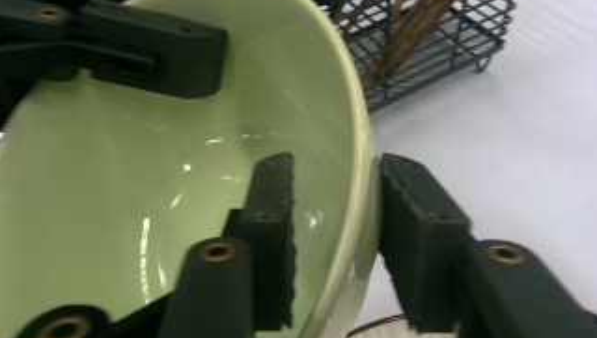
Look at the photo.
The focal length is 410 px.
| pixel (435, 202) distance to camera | 3.0 in |
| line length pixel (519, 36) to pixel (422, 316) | 13.2 in |
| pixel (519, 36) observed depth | 13.2 in |
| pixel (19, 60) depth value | 4.2 in |
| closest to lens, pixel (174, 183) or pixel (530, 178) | pixel (174, 183) |
